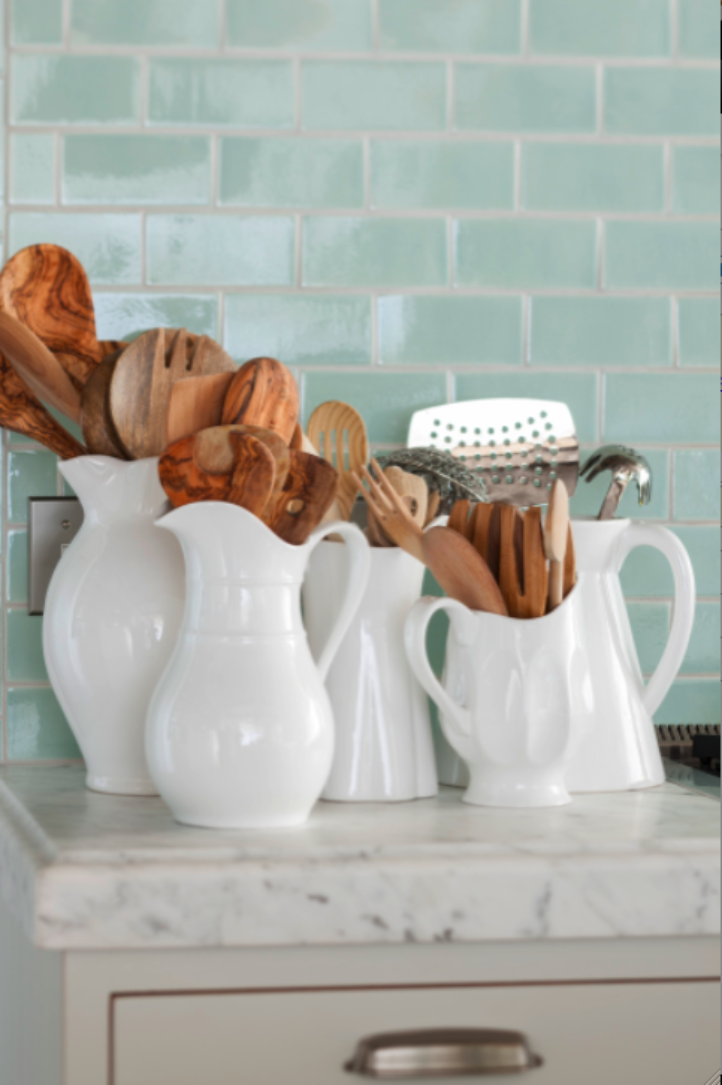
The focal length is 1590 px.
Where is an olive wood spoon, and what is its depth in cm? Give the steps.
Location: (461, 570)
Edges: (426, 531), (503, 614)
Apparent size = √((503 − 426)² + (614 − 531)²) = 113 px
Physical size ≈ 9.8 cm
Distance from the camera = focal length × physical size ÷ apparent size = 1590 × 9.8 ÷ 113 = 137.9 cm
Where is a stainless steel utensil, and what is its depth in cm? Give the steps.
Location: (505, 444)
Edges: (411, 420), (577, 464)
Apparent size = √((577 − 411)² + (464 − 420)²) = 172 px
Physical size ≈ 17.7 cm
Distance from the camera = focal length × physical size ÷ apparent size = 1590 × 17.7 ÷ 172 = 163.6 cm
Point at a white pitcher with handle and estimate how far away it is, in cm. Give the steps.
Location: (247, 674)
Edges: (235, 827), (256, 519)
Apparent size = √((256 − 235)² + (827 − 519)²) = 309 px
Physical size ≈ 25.2 cm
Distance from the camera = focal length × physical size ÷ apparent size = 1590 × 25.2 ÷ 309 = 129.7 cm
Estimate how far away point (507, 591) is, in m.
1.386
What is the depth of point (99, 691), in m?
1.429
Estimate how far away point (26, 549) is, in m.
1.618
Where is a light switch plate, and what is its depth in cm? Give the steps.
Location: (48, 543)
Edges: (30, 613), (59, 498)
Apparent size = √((59 − 30)² + (613 − 498)²) = 119 px
Physical size ≈ 12.0 cm
Distance from the camera = focal length × physical size ÷ apparent size = 1590 × 12.0 ÷ 119 = 160.3 cm
